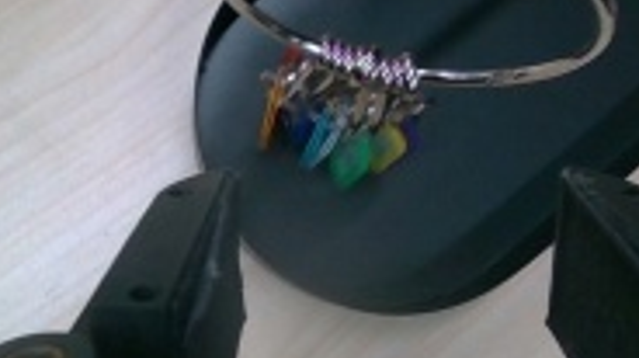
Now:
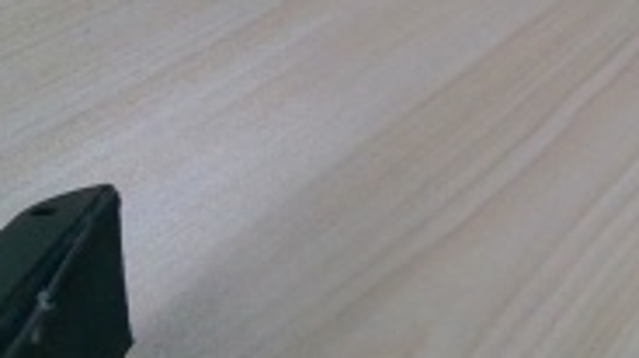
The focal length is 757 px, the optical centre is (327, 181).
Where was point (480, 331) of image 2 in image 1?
out of view
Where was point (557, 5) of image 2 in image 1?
out of view
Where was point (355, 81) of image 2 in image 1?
out of view
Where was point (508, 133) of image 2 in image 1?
out of view
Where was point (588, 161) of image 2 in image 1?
out of view
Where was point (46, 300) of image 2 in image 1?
on the gripper
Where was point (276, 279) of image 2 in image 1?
out of view
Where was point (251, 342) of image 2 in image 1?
out of view
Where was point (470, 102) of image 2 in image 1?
out of view
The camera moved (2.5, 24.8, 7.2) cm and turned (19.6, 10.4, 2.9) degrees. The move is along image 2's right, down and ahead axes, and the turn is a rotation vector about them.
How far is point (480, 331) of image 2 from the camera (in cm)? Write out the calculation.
In image 1: out of view, so can't triangulate
Depth by eye ≈ 15.7 cm
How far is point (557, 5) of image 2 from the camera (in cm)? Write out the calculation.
In image 1: out of view, so can't triangulate
Depth by eye ≈ 21.3 cm
